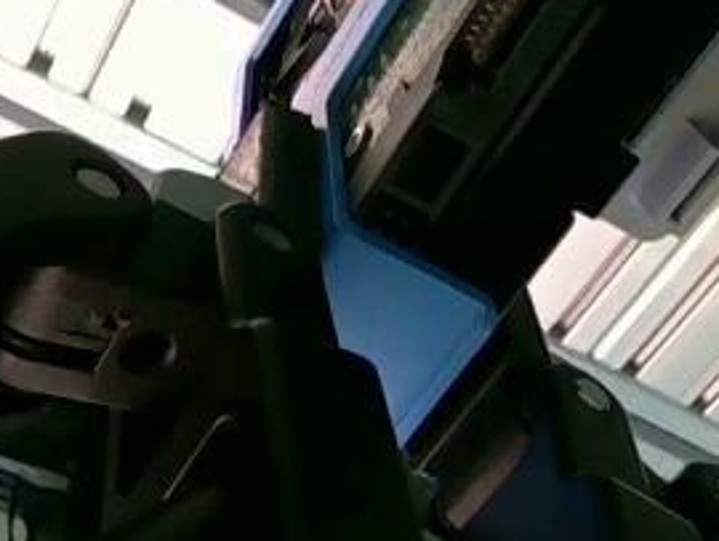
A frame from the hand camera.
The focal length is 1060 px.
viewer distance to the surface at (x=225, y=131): 40.4 cm
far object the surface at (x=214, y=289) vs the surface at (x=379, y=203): the surface at (x=379, y=203)
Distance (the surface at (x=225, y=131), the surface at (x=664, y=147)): 16.6 cm
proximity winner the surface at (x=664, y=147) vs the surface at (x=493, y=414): the surface at (x=493, y=414)
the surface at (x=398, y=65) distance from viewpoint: 14.5 cm
